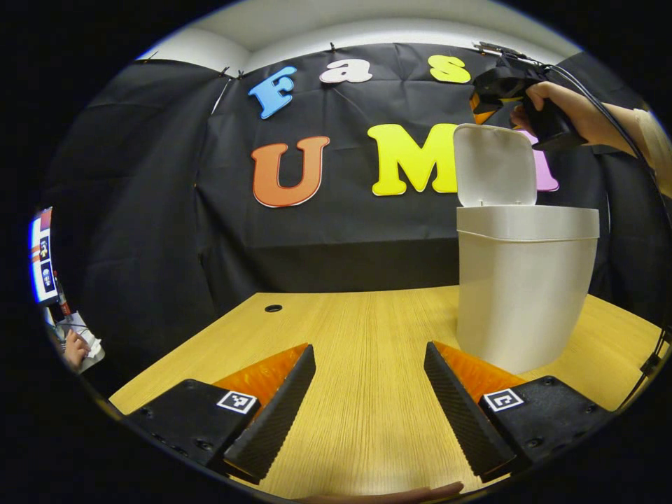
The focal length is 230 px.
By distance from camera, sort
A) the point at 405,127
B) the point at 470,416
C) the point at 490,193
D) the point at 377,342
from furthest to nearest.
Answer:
the point at 405,127 > the point at 377,342 > the point at 490,193 > the point at 470,416

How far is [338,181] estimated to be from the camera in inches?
26.69

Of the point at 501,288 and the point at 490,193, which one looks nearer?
the point at 501,288

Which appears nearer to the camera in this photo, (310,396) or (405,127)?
(310,396)

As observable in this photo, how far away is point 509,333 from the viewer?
0.633 ft

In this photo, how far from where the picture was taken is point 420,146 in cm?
61.6

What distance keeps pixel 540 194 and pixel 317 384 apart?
2.929ft

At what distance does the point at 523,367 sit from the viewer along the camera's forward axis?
0.626ft

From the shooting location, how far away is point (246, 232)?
74.2 centimetres

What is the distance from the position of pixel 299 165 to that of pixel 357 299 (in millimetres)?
523

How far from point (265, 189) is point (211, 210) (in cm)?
23.0

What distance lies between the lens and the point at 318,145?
2.229 feet

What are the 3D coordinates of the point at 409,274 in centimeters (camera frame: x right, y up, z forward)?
(22.1, -7.8, 64.4)

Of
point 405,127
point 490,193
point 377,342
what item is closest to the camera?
point 490,193

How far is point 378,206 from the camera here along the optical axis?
0.66m

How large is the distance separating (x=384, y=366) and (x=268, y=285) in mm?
560

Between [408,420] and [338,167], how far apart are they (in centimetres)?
73.1

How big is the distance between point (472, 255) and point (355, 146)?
57.4 centimetres

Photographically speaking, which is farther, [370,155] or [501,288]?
[370,155]

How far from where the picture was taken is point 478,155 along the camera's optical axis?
0.987ft

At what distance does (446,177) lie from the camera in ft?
2.00

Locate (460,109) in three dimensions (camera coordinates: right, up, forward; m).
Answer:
(0.423, 0.607, 0.564)

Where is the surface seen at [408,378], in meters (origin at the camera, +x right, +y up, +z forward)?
(0.099, -0.213, 0.268)
